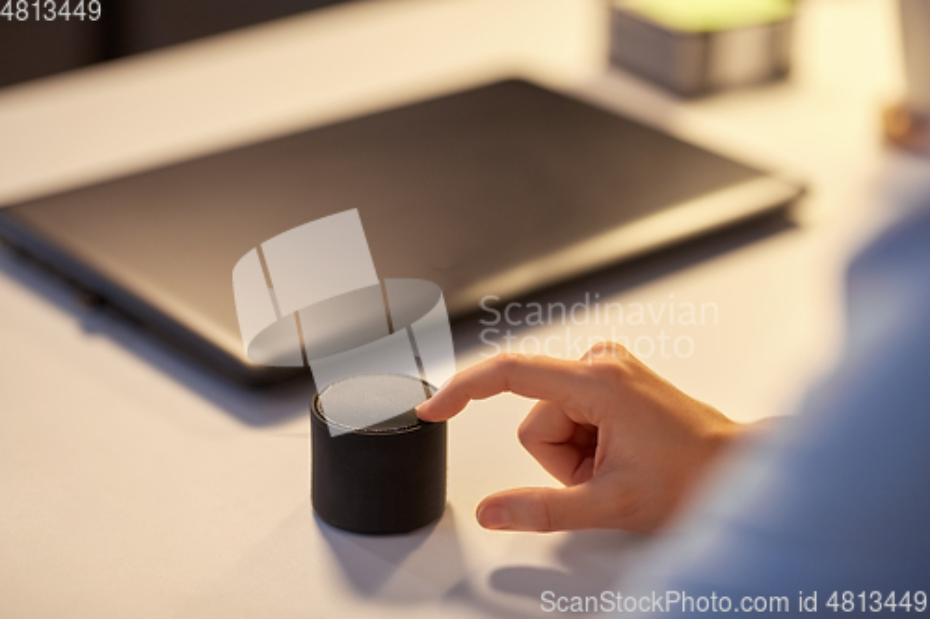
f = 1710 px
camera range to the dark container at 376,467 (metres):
0.619
